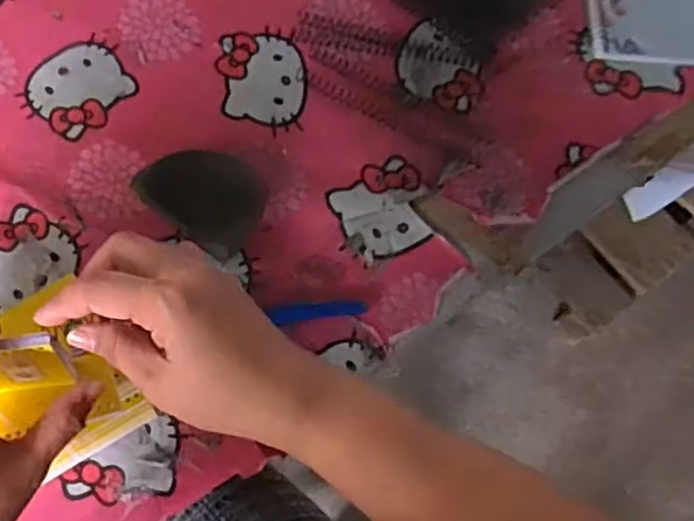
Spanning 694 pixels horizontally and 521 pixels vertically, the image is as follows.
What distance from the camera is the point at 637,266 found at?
1.31m

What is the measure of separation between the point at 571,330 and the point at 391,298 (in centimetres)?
82.4

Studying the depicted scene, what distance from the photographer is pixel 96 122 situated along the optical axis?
1.837ft

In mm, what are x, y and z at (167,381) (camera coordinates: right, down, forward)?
(-85, 57, 338)

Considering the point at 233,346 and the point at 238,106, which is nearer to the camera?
the point at 233,346

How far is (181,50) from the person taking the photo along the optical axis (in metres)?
0.59

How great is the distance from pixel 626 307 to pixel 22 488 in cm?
110.1

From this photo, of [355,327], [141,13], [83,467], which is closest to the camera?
[83,467]

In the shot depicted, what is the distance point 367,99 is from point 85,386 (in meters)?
0.34

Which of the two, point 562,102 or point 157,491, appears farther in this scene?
point 562,102

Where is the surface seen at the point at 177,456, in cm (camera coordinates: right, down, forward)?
(-11.5, 13.3, 48.5)

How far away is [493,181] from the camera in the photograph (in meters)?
0.60

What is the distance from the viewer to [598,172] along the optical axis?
0.61 metres

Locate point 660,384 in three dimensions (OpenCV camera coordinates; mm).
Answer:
(489, 202, 1284)

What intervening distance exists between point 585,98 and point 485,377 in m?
0.75

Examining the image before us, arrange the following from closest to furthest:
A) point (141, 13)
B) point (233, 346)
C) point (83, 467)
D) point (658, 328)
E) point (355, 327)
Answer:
point (233, 346), point (83, 467), point (355, 327), point (141, 13), point (658, 328)

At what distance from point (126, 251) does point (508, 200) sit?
33.0cm

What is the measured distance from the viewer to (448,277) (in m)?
0.57

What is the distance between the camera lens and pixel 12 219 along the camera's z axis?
51.7 cm

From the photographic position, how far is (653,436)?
4.186 ft

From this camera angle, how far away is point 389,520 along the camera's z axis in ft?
1.16

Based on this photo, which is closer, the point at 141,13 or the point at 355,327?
the point at 355,327

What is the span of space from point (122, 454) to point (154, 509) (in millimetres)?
43
